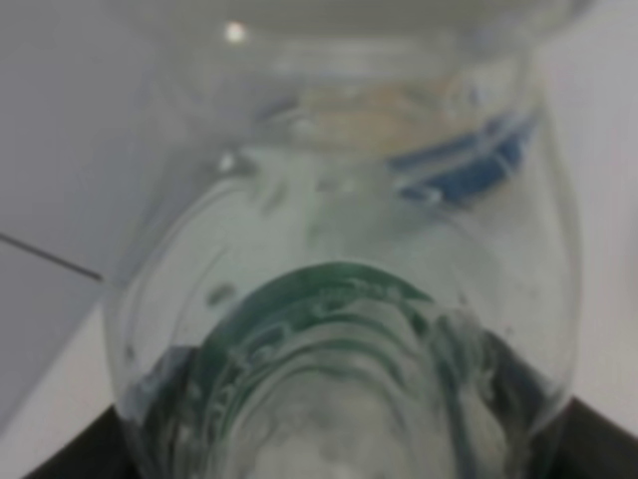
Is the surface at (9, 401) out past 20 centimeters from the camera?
Yes
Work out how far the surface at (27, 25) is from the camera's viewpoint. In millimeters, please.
367 millimeters
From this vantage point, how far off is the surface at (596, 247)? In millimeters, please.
280 millimeters
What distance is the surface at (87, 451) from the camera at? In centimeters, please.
8 centimeters
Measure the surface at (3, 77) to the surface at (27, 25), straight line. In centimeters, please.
3 centimeters
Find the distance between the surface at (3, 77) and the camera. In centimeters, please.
37 centimeters
